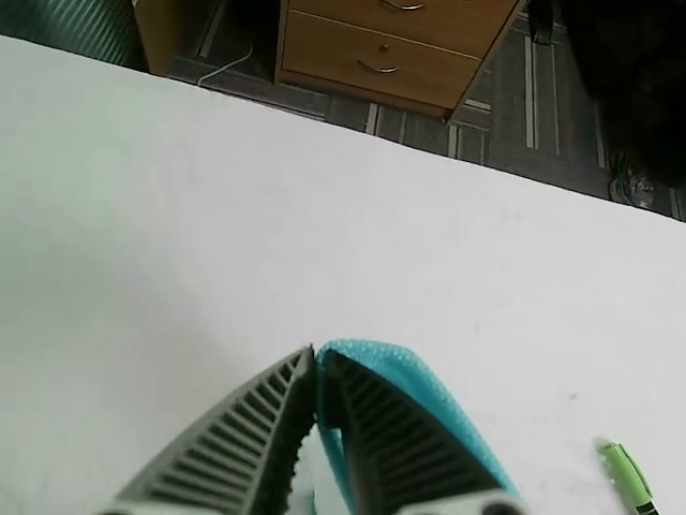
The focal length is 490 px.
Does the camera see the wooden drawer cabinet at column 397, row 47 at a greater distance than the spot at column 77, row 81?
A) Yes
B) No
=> A
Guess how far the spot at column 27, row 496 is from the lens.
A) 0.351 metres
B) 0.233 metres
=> B
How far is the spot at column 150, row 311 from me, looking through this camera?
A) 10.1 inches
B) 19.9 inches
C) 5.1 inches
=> A
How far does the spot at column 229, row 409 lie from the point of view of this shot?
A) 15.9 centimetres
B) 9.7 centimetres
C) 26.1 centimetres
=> B
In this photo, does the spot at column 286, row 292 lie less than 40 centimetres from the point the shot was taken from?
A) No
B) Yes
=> B
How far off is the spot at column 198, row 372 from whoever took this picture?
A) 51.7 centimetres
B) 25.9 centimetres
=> B
